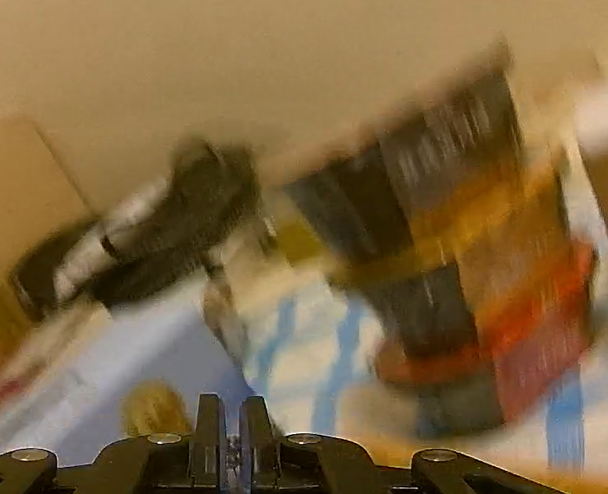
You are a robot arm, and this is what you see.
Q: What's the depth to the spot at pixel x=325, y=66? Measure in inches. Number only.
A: 46.9
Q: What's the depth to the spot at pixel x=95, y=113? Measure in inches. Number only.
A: 54.0
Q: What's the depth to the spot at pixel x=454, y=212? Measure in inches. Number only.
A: 15.3
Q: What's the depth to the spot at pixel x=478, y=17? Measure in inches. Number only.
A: 42.0
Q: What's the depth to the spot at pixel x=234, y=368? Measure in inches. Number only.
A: 16.7
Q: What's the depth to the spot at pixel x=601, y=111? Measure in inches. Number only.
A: 14.9
